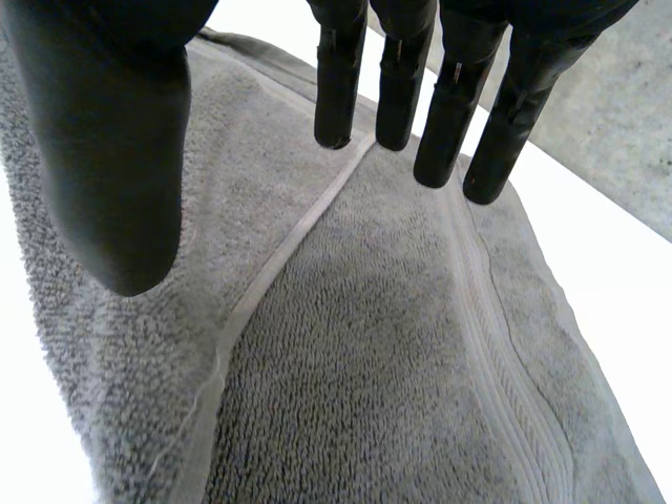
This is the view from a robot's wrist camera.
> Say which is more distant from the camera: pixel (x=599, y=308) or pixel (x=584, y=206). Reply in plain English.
Comparing pixel (x=599, y=308) with pixel (x=584, y=206), the object at greater depth is pixel (x=584, y=206).
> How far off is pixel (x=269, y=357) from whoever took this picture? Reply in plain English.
Measured from the camera, pixel (x=269, y=357) is 0.170 metres away.
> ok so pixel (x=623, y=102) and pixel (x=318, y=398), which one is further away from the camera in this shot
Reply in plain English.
Comparing pixel (x=623, y=102) with pixel (x=318, y=398), the object at greater depth is pixel (x=623, y=102).
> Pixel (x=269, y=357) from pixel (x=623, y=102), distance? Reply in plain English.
Pixel (x=623, y=102) lies at a distance from pixel (x=269, y=357) of about 0.621 metres.
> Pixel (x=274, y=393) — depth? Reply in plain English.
Pixel (x=274, y=393) appears at a camera distance of 0.160 metres.
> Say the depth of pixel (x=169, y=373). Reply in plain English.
Along the camera's viewing axis, pixel (x=169, y=373) is 0.145 metres out.
